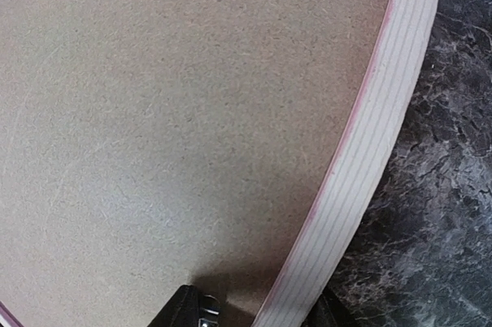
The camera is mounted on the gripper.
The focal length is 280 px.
Is the clip @ column 209, row 324 less than 38 mm from the gripper's fingertips? Answer: yep
